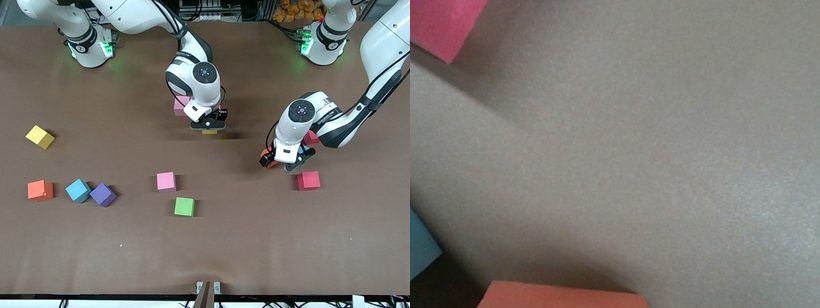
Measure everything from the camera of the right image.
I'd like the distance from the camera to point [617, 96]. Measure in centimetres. 17.4
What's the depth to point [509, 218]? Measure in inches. 6.7
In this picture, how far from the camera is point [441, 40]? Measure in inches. 5.8
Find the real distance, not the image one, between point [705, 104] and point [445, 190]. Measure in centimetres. 10.6
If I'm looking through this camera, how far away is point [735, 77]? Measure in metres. 0.178
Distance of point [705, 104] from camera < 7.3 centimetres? no
